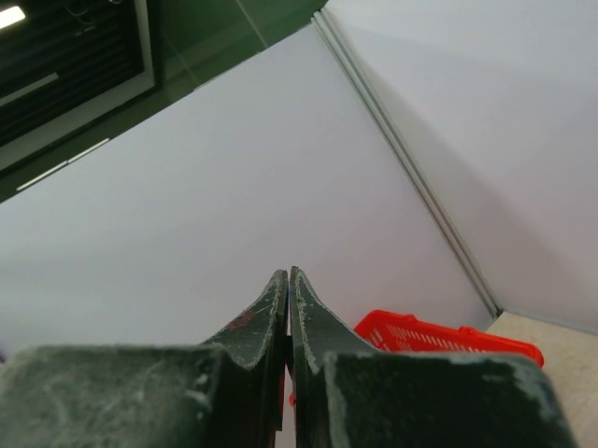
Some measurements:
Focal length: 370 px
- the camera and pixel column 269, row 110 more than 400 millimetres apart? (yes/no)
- Yes
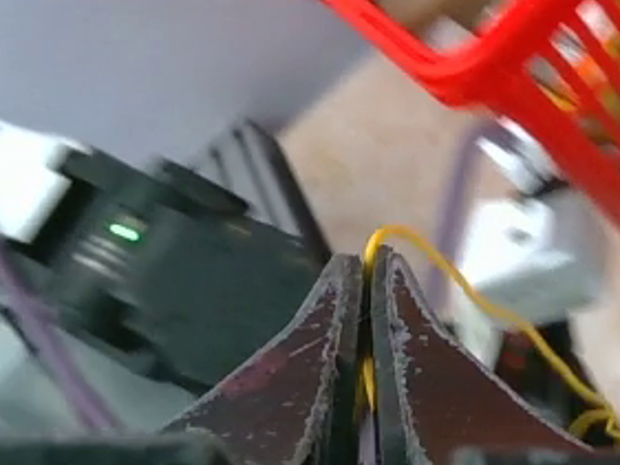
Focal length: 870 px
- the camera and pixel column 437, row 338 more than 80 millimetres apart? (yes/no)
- Yes
